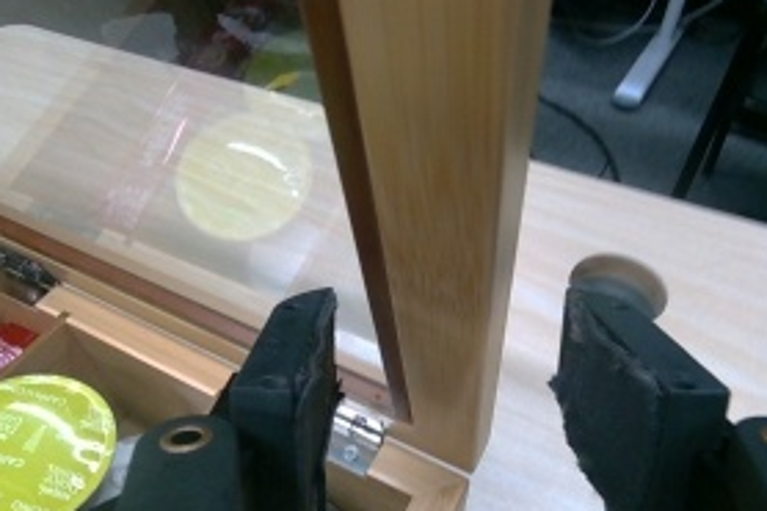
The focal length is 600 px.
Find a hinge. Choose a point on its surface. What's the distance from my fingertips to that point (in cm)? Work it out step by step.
Where the fingertips would meet: pixel (443, 330), depth ≈ 11.2 cm
Hinge: pixel (360, 426), depth ≈ 18.1 cm
Forward = object depth - fingertip depth = 18.1 - 11.2 = 6.9 cm
Right of the fingertips ≈ -2.0 cm
Down from the fingertips ≈ 3.3 cm
Total distance = sqrt(forward^2 + right^2 + down^2) = sqrt(6.9^2 + (-2.0)^2 + 3.3^2) = 7.9 cm
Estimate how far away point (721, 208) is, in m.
1.294
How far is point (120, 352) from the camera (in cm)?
20.0
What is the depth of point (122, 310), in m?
0.210
